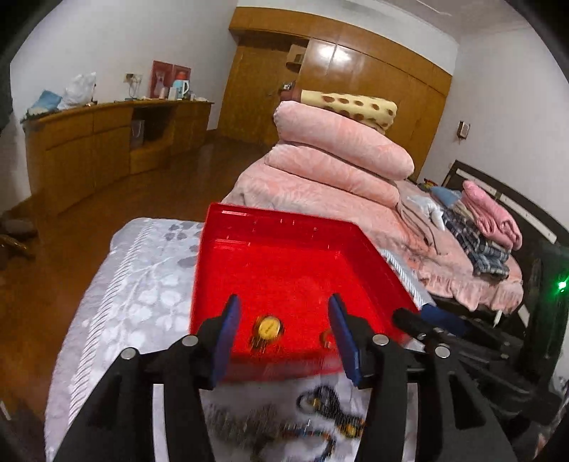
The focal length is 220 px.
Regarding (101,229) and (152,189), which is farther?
(152,189)

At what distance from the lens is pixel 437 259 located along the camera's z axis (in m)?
0.76

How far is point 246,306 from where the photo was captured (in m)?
0.25

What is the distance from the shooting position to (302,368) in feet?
0.55

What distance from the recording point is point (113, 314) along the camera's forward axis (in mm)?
177

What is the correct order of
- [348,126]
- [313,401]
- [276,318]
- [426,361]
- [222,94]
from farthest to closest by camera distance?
[222,94], [348,126], [276,318], [313,401], [426,361]

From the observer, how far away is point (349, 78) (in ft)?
7.82

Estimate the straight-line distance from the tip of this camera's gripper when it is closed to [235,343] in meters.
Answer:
0.12

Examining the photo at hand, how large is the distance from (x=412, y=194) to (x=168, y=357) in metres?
1.72

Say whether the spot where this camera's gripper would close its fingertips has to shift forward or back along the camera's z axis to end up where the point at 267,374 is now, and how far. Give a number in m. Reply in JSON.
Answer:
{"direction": "forward", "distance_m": 0.034}

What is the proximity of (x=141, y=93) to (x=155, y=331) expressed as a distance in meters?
2.39

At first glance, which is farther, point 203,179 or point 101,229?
point 203,179

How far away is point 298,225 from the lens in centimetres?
35.4

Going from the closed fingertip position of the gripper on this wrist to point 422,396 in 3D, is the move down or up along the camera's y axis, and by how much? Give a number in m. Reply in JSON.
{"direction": "down", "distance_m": 0.018}

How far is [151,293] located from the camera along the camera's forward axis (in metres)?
0.22

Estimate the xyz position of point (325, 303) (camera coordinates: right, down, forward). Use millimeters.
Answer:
(56, 85, 292)

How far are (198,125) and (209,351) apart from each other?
2.68m

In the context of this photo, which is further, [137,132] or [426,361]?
[137,132]

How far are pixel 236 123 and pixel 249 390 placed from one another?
3962 millimetres

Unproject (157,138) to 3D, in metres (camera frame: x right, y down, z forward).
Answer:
(-1.281, -1.047, 1.743)

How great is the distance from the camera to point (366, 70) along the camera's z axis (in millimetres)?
2261

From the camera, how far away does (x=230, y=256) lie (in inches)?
12.61

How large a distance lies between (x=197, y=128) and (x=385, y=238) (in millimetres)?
2376

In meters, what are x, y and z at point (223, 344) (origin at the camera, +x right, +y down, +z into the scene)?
(-0.025, 0.041, 0.078)

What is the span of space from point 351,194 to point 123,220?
124.3 cm

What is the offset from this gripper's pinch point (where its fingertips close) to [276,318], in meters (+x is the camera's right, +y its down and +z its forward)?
(-0.008, 0.052, 0.106)

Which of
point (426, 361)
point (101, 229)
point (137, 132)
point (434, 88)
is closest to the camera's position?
point (426, 361)
